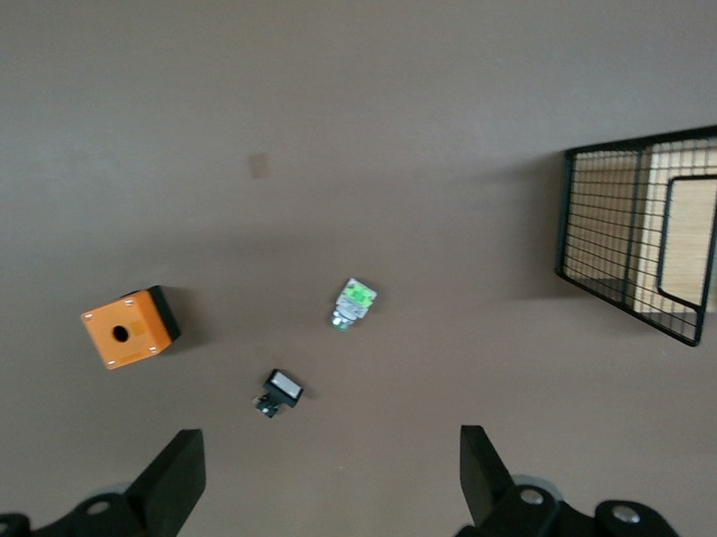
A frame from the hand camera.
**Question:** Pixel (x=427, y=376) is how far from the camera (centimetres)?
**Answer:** 58.9 centimetres

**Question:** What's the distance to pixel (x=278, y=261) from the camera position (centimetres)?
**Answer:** 56.0 centimetres

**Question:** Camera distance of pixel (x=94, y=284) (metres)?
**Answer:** 0.575 metres

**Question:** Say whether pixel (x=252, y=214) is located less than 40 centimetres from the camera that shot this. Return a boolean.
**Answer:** false

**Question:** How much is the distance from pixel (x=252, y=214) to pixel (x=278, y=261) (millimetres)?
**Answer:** 68 millimetres

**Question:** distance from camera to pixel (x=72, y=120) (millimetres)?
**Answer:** 530 millimetres

